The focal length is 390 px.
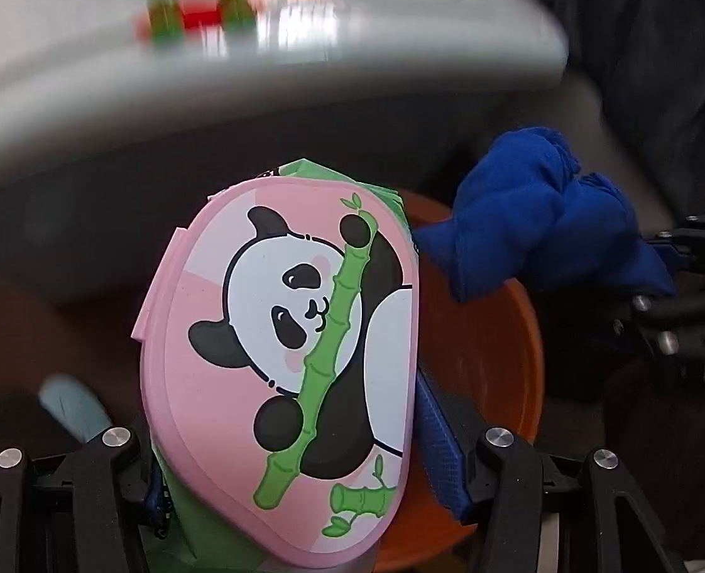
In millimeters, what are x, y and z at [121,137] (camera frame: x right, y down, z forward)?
(-111, -73, 154)

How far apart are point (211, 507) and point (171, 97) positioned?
17.1cm

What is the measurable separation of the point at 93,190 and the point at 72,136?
112mm

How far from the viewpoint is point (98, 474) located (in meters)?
0.06

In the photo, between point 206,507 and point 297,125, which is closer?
point 206,507

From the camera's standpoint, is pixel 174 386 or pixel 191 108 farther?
pixel 191 108

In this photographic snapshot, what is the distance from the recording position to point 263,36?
0.17 meters

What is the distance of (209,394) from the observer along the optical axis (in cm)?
7.7

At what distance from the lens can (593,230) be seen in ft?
0.38

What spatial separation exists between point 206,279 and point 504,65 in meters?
0.25

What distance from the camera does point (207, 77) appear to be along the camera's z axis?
158 millimetres

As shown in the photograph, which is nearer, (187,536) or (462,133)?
(187,536)

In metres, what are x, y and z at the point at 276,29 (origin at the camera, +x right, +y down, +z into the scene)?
(-0.036, -0.134, 0.167)

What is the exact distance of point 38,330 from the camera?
394mm

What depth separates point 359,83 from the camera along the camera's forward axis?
19.5 centimetres

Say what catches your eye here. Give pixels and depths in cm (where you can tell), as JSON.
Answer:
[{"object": "blue cloth", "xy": [546, 219]}, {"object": "white table", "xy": [56, 112], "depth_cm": 13.1}, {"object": "wet-wipe pack", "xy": [283, 338], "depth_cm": 9.0}, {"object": "orange bin", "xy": [496, 351], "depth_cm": 28.3}]

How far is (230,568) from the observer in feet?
0.24

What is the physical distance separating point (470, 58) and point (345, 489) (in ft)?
0.82
